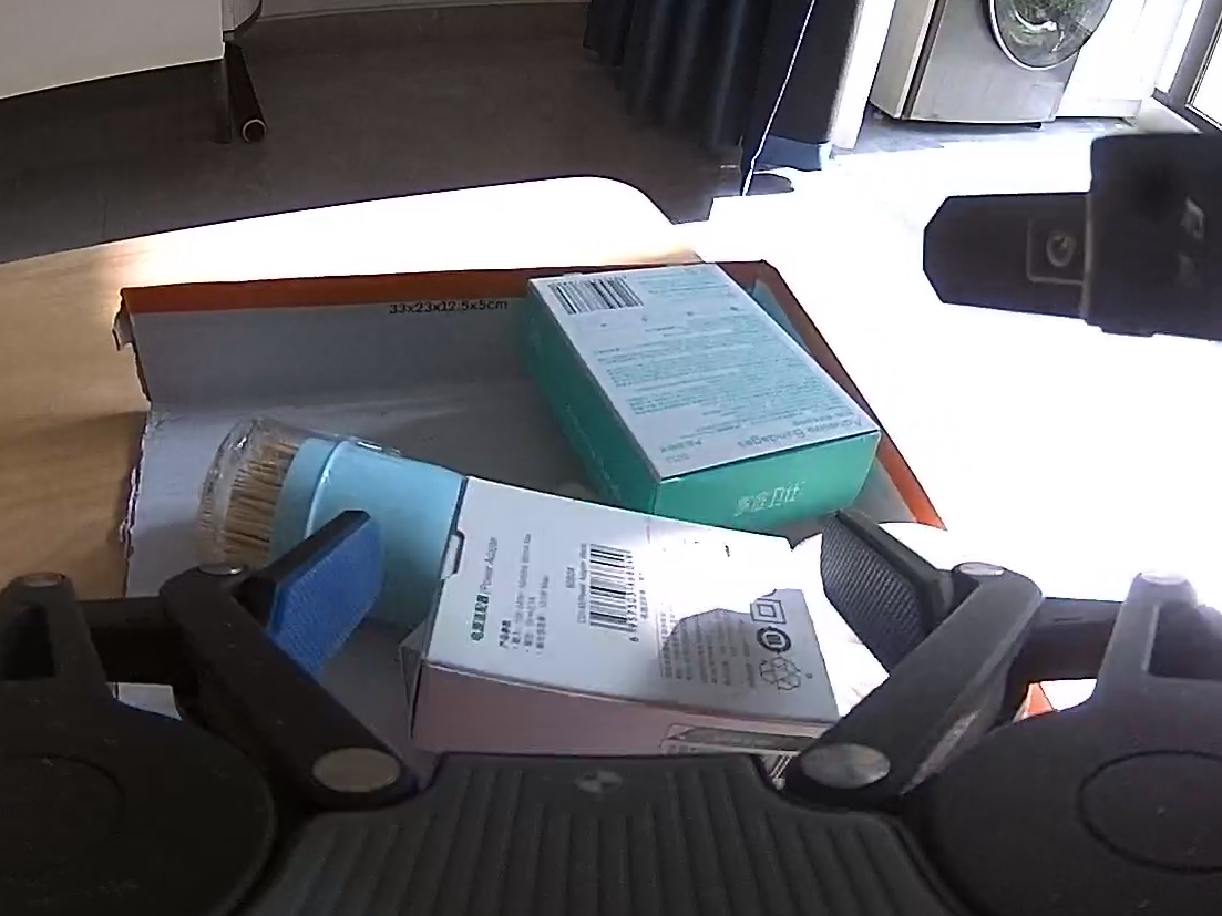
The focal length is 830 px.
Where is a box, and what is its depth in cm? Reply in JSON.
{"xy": [691, 405], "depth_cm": 23.4}
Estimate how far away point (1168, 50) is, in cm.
201.6
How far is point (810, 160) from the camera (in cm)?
126.7
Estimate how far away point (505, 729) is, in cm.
11.4
